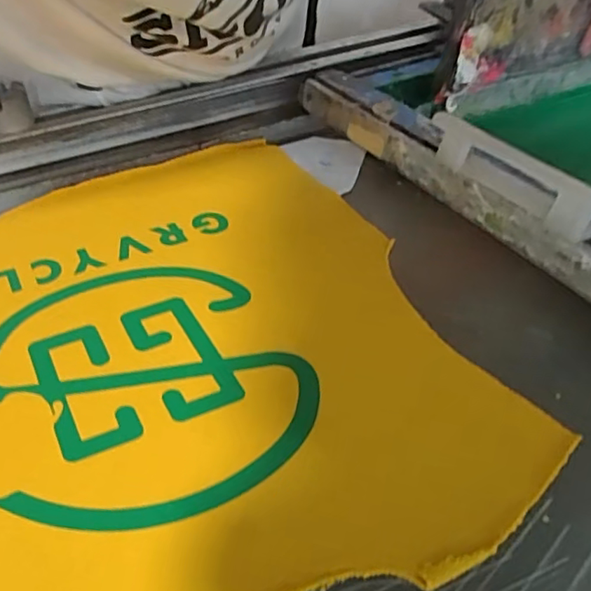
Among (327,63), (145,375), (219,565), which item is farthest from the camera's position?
(327,63)

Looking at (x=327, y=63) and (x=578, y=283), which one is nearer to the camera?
(x=578, y=283)

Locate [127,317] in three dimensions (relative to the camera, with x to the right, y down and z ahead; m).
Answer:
(-0.104, 0.015, 0.311)

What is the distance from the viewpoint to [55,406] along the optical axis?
0.826ft

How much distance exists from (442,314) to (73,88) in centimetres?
36.9

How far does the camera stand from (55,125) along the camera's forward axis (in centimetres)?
45.6

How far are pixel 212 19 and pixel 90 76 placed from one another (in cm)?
11.3

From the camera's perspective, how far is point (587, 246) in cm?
35.4

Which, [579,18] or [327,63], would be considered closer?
[579,18]

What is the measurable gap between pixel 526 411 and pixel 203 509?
167 millimetres

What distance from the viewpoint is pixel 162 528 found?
0.207m

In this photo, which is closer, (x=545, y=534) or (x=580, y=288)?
(x=545, y=534)

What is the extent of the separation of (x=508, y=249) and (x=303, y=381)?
7.12 inches

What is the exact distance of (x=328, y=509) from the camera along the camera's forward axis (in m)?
0.231

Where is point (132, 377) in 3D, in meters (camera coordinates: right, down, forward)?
(-0.091, 0.046, 0.274)

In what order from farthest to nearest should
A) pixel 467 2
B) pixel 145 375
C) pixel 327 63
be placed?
1. pixel 327 63
2. pixel 467 2
3. pixel 145 375

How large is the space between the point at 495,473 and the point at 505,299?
0.136 meters

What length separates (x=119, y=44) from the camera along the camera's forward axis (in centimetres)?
41.1

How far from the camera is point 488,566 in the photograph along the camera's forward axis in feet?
0.702

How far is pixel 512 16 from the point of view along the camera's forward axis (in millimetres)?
485

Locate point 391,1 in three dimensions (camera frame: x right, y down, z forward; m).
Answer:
(0.185, -0.634, 1.433)

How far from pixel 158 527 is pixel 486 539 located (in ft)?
0.450

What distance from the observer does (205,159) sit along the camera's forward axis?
1.601 feet
